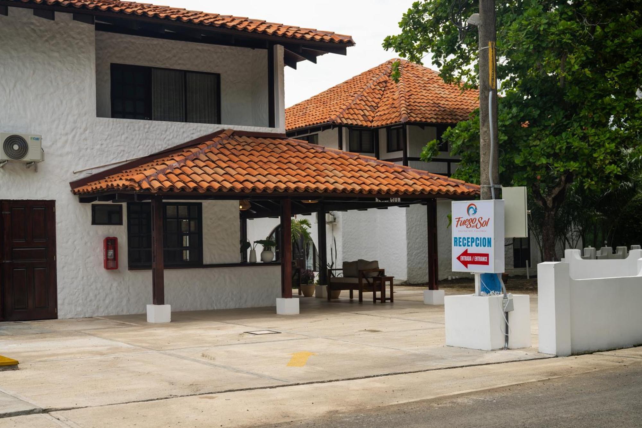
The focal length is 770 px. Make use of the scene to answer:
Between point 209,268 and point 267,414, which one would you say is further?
point 209,268

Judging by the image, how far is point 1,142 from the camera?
14594 mm

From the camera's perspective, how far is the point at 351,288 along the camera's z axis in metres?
18.8

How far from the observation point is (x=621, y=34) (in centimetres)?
2041

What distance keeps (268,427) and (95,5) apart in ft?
36.4

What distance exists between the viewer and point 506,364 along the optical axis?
31.3 feet

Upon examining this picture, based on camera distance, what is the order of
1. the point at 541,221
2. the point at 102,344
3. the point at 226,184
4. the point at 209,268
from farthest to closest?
the point at 541,221, the point at 209,268, the point at 226,184, the point at 102,344

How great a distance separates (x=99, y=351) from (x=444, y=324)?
603 centimetres

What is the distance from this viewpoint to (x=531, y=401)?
7.29 meters

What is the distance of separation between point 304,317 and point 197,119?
18.1 ft

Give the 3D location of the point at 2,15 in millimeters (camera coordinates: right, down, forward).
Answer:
(-6130, -3823, 14906)

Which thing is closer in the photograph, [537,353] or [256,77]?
[537,353]

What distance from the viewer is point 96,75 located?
16375 mm

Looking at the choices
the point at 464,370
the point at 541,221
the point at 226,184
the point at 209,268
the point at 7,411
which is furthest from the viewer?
the point at 541,221

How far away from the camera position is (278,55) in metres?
17.8

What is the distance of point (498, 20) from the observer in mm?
22359

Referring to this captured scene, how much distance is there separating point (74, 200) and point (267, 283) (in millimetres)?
4775

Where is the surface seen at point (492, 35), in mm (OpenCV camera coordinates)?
(2466, -2570, 11133)

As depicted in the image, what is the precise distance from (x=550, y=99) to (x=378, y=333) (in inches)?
470

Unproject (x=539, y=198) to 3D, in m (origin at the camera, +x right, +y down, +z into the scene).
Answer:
(6.60, -0.48, 23.41)

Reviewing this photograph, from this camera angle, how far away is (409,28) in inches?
947

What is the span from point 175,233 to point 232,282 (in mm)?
1668

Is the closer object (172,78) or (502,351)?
(502,351)
